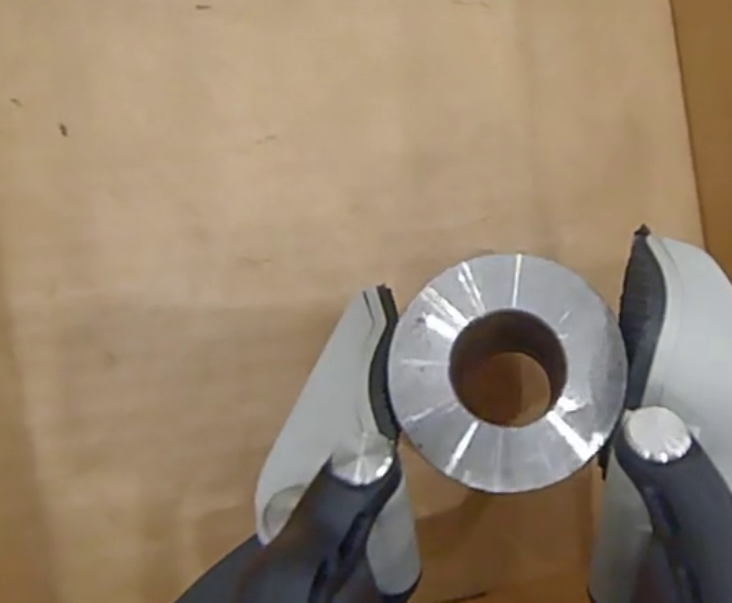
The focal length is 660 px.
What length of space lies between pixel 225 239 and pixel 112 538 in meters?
0.071

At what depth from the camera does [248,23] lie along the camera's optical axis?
6.50 inches

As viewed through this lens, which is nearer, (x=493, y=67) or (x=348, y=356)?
(x=348, y=356)

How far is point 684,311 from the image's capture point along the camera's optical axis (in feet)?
0.312

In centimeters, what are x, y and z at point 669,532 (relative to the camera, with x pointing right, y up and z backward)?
(3.5, -2.8, -7.2)

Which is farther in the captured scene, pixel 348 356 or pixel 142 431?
pixel 142 431

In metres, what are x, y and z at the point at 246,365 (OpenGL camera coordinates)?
(-0.027, -0.015, -0.164)

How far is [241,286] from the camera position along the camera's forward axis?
164mm

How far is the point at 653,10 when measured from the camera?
162 mm

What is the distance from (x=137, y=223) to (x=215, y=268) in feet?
0.064

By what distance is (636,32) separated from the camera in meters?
0.162

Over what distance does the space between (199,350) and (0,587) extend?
0.217 feet

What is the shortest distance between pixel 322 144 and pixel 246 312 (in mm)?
44

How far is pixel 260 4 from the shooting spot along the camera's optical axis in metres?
0.165

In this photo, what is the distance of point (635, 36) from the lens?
0.162m

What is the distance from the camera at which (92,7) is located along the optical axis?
0.545ft

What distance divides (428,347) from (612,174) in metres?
0.083

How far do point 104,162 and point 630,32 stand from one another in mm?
133

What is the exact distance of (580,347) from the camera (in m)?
0.107

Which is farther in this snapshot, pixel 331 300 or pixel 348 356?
pixel 331 300

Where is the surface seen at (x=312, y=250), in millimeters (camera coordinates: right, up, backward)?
(-13, 12, -164)
